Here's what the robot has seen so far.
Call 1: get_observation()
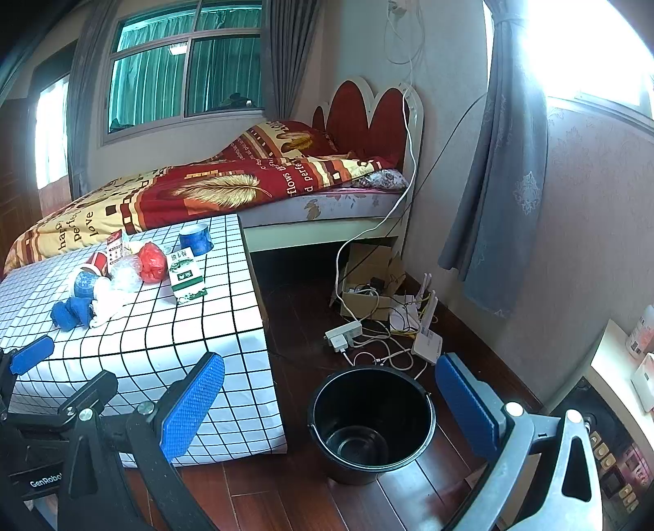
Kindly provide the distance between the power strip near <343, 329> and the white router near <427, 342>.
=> 12.3 inches
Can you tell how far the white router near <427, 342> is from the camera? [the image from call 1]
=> 33.3 inches
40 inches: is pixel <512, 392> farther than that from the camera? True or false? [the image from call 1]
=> False
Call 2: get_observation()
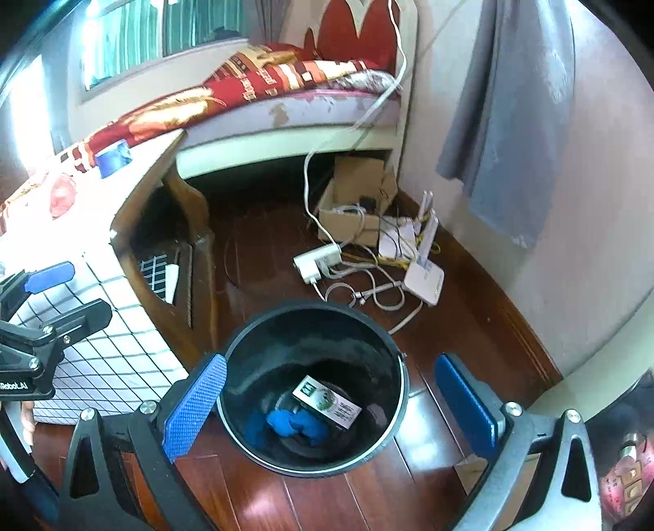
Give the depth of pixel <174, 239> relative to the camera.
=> 27.8 inches
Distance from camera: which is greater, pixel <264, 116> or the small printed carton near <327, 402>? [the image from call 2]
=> Pixel <264, 116>
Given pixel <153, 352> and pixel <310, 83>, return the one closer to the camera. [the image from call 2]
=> Pixel <153, 352>
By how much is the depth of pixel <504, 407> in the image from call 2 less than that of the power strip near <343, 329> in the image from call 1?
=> 31.9 inches
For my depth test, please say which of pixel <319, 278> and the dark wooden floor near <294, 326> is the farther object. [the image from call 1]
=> Pixel <319, 278>
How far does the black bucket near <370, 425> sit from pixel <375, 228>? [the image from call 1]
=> 30.1 inches
